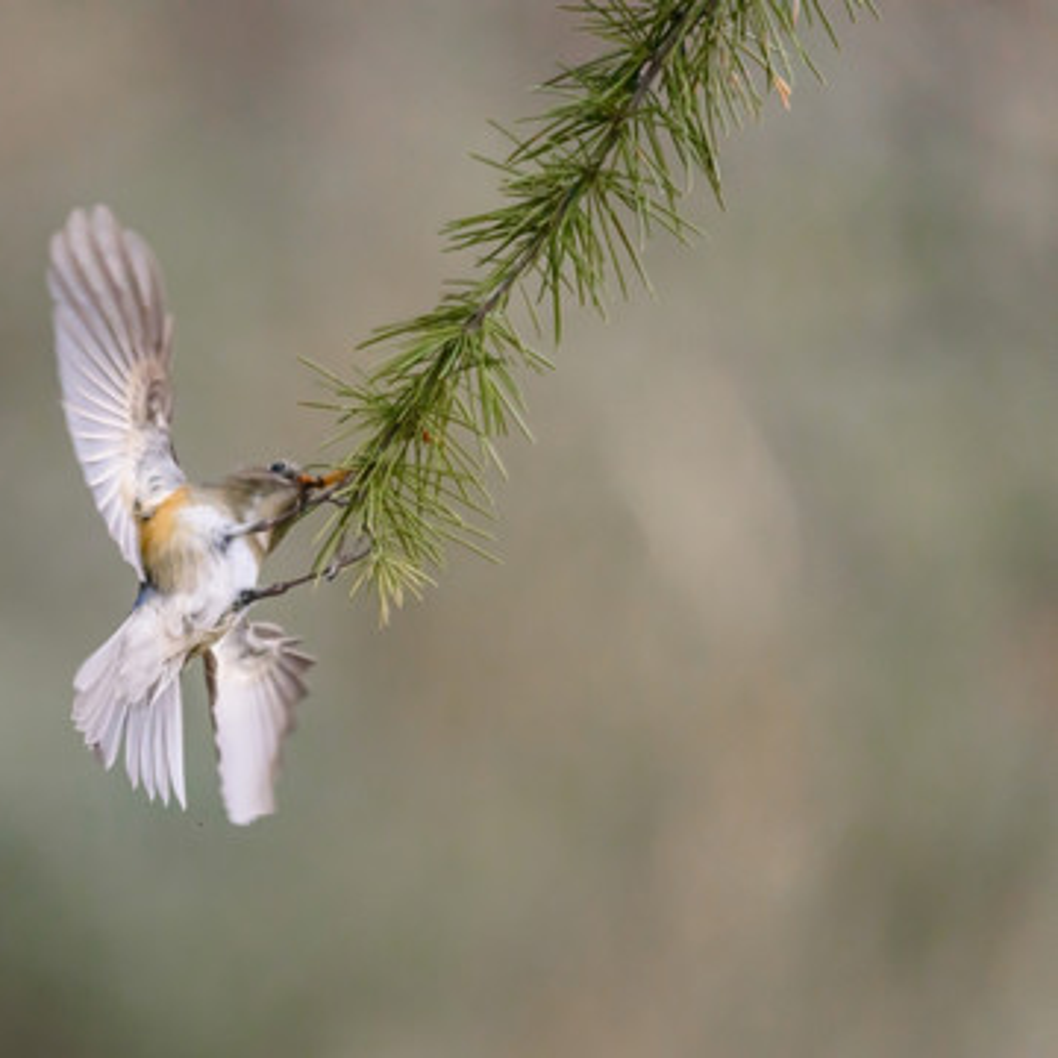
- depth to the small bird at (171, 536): 54.5 cm.
